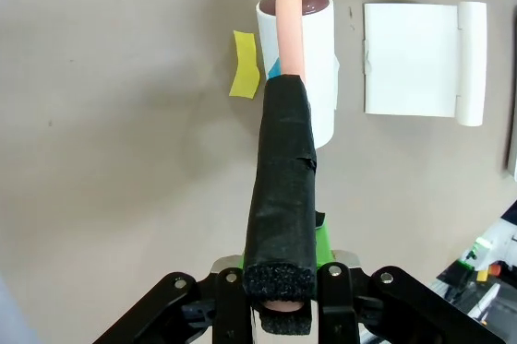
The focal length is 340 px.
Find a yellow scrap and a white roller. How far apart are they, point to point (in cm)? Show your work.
Yellow scrap: pixel (245, 65), depth: about 23.5 cm
White roller: pixel (318, 58), depth: about 18.1 cm
Gap in the image plane: about 4.3 cm
Depth gap = 23.5 - 18.1 = 5.4 cm
Total distance = sqrt(gap in the image plane^2 + depth gap^2) = sqrt(4.3^2 + 5.4^2) = 6.9 cm
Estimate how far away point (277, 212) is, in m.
0.103
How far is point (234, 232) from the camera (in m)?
0.265
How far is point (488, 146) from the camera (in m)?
0.480
